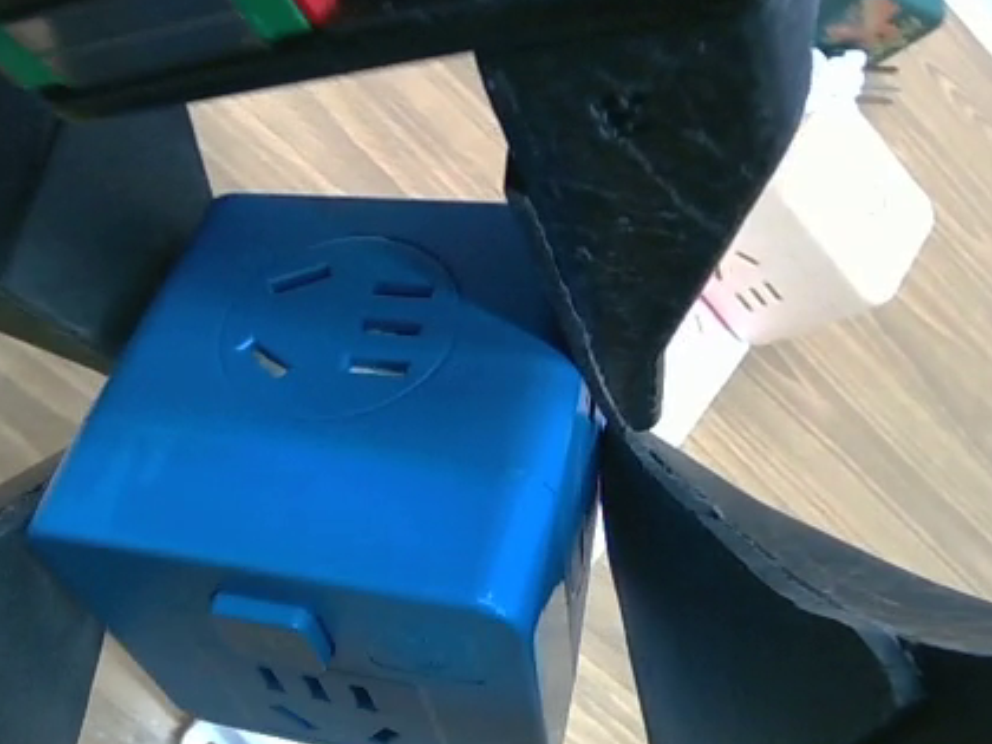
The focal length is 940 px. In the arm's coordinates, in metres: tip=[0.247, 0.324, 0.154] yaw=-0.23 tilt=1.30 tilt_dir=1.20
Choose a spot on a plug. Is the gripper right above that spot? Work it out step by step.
Plug: pixel (346, 487)
Where the gripper would land: (364, 448)
Error right in the picture ≈ -0.021 m
Error up in the picture ≈ -0.017 m
Picture right, in the arm's axes = (cos(yaw), sin(yaw)) = (cos(-0.23), sin(-0.23)) = (0.974, -0.228)
Picture up, in the arm's axes = (-sin(yaw), cos(yaw)) = (0.228, 0.974)
Move = error right × picture right + error up × picture up = -0.021 × (0.974, -0.228) + (-0.017) × (0.228, 0.974) = (-0.024, -0.012) m
New position = tip + move = (0.247, 0.324) + (-0.024, -0.012) = (0.223, 0.312) m
Length of the move = √((-0.024)² + (-0.012)²) = 0.027 m
Lined up (within 0.02 m)? 0.027 ≥ 0.02, so no
